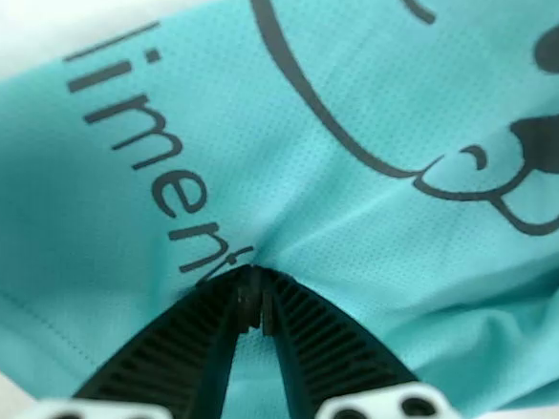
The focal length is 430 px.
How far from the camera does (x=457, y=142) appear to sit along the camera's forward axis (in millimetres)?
110

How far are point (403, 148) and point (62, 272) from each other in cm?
9.8

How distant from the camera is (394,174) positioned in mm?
113

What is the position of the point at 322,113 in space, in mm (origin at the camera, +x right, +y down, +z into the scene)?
(10, -23, 103)

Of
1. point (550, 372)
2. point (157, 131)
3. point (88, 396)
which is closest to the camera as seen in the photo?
point (88, 396)

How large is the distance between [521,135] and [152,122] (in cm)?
9.3

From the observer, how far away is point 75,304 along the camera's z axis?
5.00 inches

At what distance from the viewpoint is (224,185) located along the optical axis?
0.364 feet

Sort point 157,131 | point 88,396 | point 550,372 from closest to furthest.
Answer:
point 88,396 → point 157,131 → point 550,372

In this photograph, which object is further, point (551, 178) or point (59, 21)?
point (551, 178)

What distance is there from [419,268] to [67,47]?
0.361 ft

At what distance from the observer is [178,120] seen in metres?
0.101

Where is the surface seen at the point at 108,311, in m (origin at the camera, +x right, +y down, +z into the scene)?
(-0.051, 0.031, 0.130)

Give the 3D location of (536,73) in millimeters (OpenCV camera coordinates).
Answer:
(61, -33, 103)

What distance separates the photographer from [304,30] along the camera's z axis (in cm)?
9.4

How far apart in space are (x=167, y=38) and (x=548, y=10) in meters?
0.084

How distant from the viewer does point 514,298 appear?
14.1cm

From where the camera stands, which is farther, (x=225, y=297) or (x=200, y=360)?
(x=225, y=297)

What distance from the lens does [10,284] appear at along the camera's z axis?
0.120 metres

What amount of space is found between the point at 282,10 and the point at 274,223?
53mm

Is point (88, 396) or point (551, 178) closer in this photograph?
point (88, 396)

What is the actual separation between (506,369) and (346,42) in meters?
0.115

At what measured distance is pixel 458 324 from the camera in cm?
14.2
